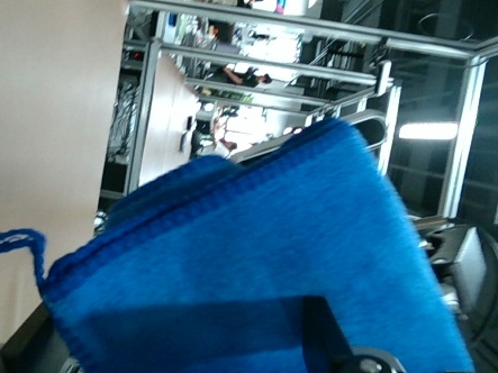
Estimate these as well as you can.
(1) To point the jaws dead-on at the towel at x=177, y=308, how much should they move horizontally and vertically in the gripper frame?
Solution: left by 0.2 centimetres and up by 1.6 centimetres
